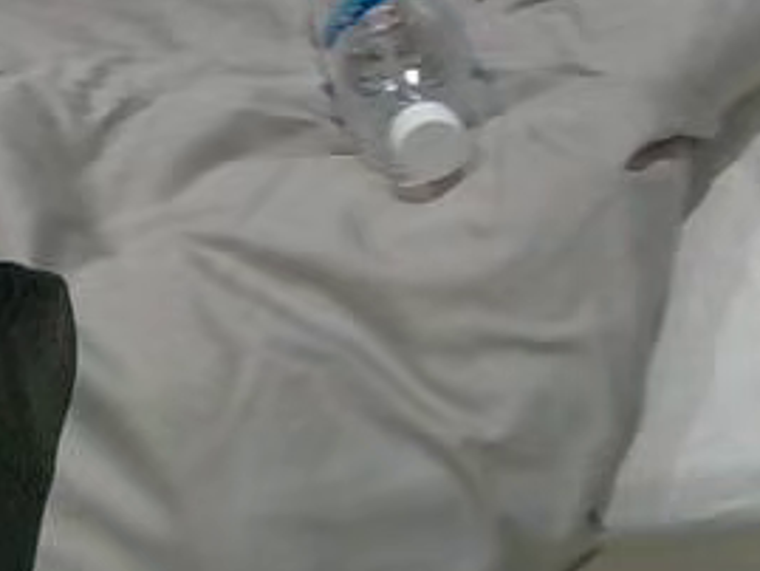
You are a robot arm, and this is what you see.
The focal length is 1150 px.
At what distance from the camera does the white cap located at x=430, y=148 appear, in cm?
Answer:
Close to 43.9 cm.
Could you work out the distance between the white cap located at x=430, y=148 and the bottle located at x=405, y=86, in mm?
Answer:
It comes to 44 mm.
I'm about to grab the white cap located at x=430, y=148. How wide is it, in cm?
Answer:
Something like 3.0 cm.
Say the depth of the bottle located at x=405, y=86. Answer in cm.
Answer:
It's 47.2 cm away.
